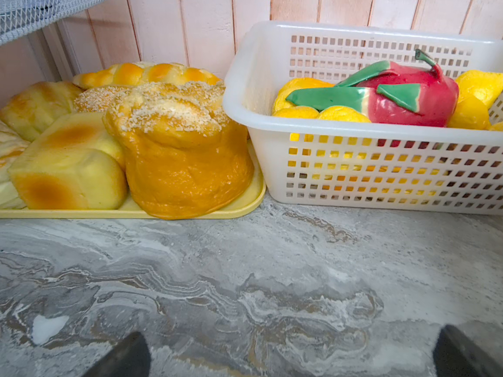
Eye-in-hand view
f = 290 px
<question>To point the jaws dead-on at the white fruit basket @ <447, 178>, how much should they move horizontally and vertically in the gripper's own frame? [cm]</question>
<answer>right by 13.1 cm / down by 2.1 cm</answer>
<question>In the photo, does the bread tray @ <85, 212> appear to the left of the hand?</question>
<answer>yes</answer>
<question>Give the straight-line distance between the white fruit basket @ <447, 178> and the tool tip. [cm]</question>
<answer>roughly 20.0 cm</answer>
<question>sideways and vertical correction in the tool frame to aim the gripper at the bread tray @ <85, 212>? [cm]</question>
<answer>left by 16.9 cm / down by 4.7 cm</answer>
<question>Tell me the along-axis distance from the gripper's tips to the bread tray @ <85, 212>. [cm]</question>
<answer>roughly 14.8 cm</answer>
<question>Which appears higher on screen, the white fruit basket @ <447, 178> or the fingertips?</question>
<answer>the white fruit basket @ <447, 178></answer>
